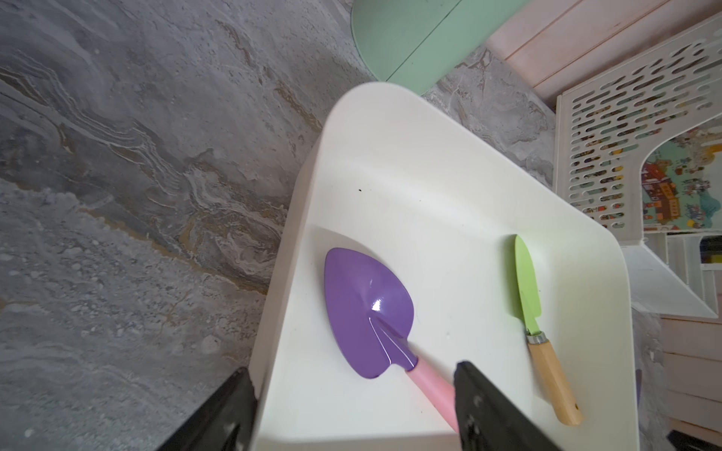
I need to move sideways to line up with the shovel seen at (369, 306), and the move is 0.01 meters to the right.
The end effector reaches the pink handle seen at (437, 389) with its fingertips after moving 0.06 meters to the right, 0.10 meters down and 0.06 meters forward.
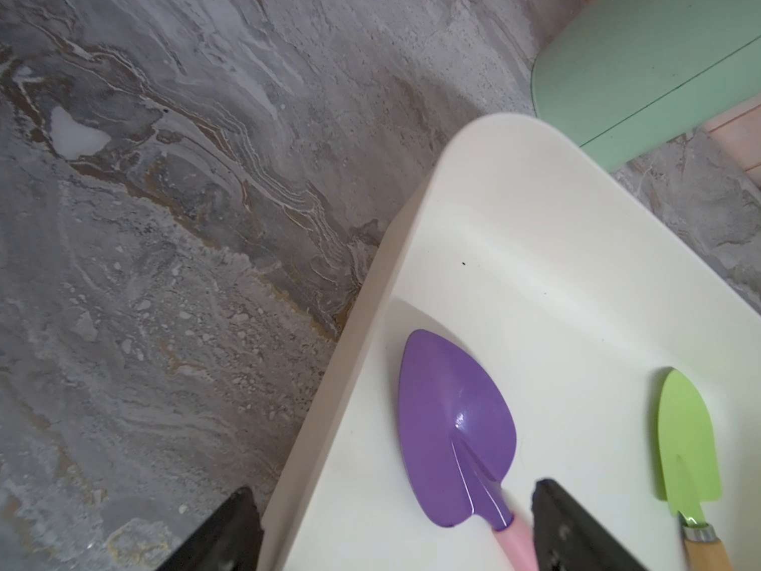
I need to move sideways to line up with the shovel seen at (456, 428), and the move is 0.03 meters to the right.
The end effector reaches the pink handle seen at (513, 539) with its fingertips after moving 0.06 meters to the right, 0.10 meters down and 0.05 meters forward.
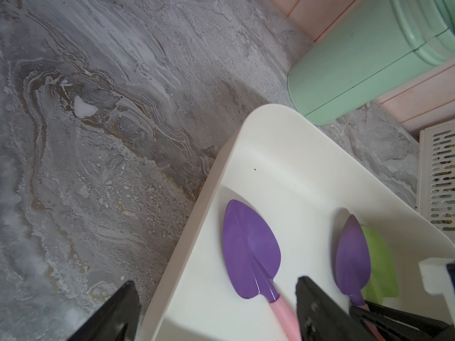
I need to move sideways to line up with the shovel seen at (252, 255), and the move is 0.04 meters to the right.
The end effector reaches the pink handle seen at (286, 316) with its fingertips after moving 0.07 meters to the right, 0.13 meters down and 0.06 meters forward.
